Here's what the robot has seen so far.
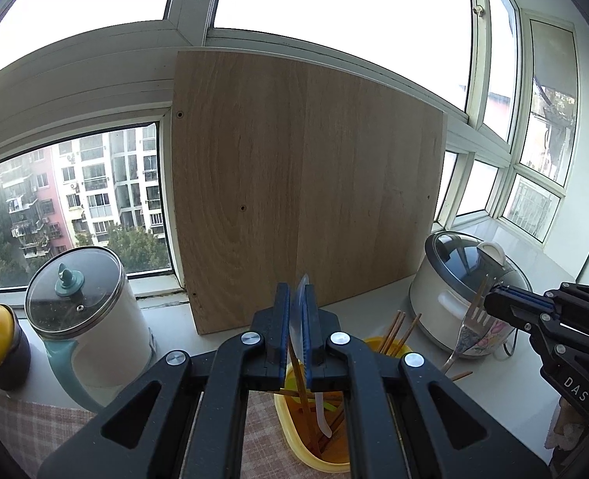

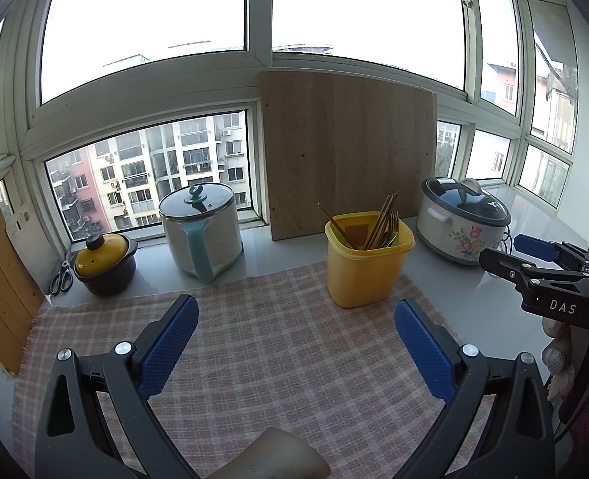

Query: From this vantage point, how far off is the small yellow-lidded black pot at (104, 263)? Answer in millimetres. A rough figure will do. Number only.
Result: 385
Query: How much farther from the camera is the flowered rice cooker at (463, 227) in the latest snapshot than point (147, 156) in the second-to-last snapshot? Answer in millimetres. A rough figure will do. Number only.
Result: 133
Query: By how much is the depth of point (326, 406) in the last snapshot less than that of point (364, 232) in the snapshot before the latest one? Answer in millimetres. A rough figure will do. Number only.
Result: 148
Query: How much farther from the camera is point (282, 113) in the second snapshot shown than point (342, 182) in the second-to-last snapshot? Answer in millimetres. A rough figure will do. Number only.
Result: 121
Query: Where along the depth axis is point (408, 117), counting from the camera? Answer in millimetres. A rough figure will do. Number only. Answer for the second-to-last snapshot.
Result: 372
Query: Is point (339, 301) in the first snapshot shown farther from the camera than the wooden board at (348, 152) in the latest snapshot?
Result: no
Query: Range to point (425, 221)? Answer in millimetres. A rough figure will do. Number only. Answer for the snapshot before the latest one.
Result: 508
